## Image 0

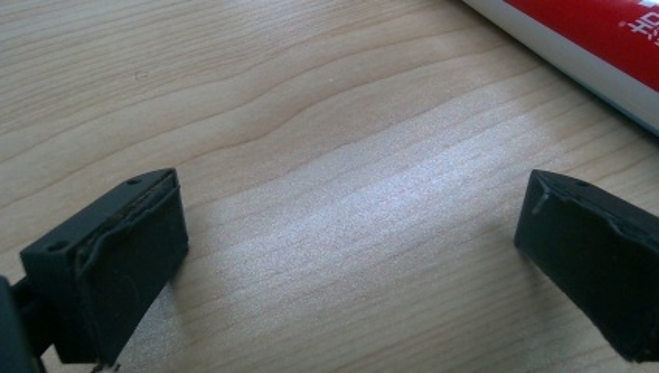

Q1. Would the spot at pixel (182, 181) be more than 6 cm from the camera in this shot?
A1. Yep.

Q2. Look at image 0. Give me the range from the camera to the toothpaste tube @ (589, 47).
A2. Around 10.3 cm.

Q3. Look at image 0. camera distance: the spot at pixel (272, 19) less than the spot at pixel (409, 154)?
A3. Nope.

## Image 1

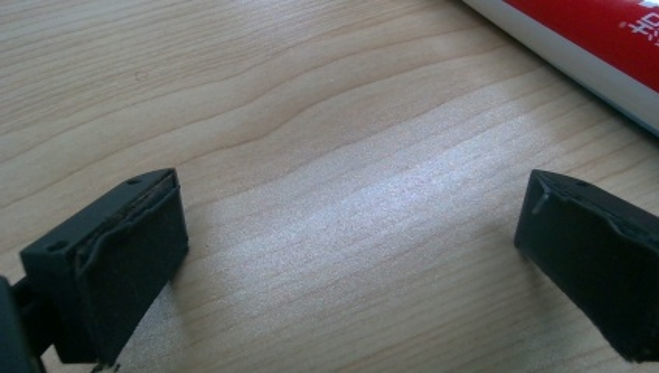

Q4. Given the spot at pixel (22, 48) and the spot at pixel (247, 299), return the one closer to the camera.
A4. The spot at pixel (247, 299).

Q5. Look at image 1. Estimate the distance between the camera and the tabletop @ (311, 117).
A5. Around 11.3 cm.

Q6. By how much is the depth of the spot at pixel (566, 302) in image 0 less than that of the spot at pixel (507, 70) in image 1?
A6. 3.0 cm.

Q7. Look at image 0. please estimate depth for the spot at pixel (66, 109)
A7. Around 11.2 cm.

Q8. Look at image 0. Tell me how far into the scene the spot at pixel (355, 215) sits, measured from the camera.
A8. Around 10.1 cm.

